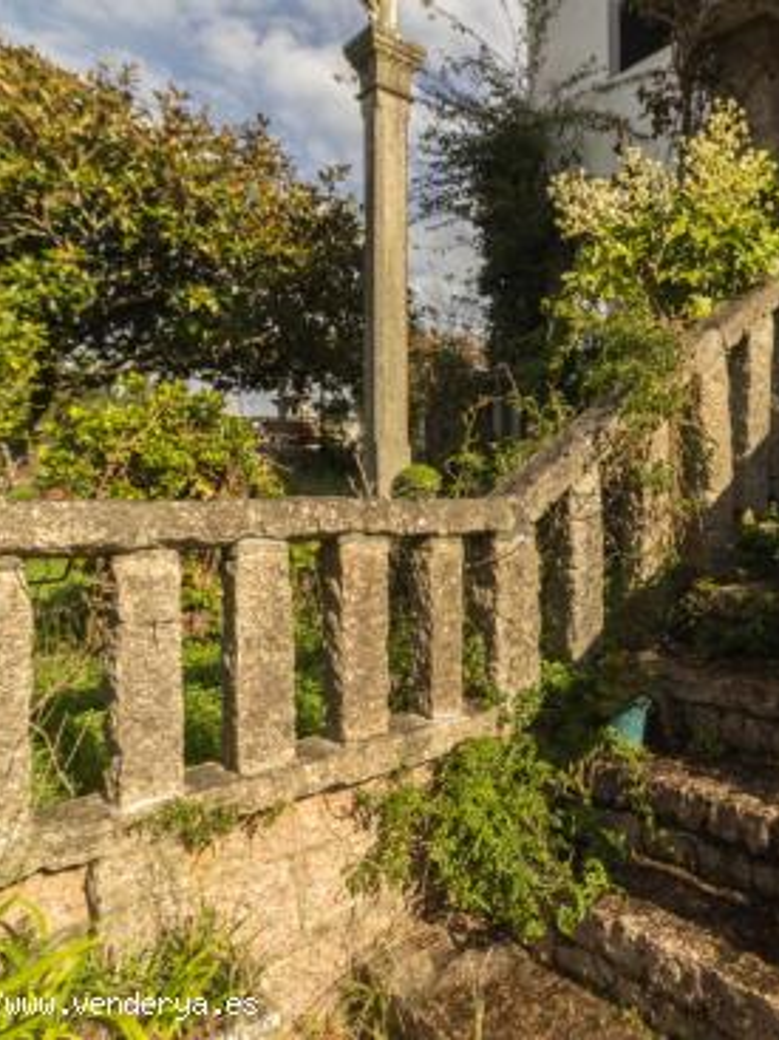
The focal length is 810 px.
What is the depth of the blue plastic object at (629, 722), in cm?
293.9
